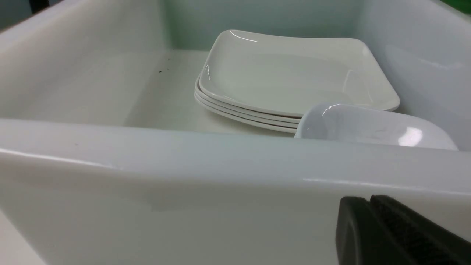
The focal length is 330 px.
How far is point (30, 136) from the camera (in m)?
0.142
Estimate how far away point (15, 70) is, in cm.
23.3
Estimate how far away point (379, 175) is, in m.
0.129
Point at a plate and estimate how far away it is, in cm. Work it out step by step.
Location: (273, 74)
Opposite edges: (203, 69), (389, 82)
Apparent size = √((389 − 203)² + (82 − 69)²) = 186 px
Physical size ≈ 23.5 cm
Distance = focal length × physical size / apparent size = 330 × 23.5 / 186 = 41.7 cm
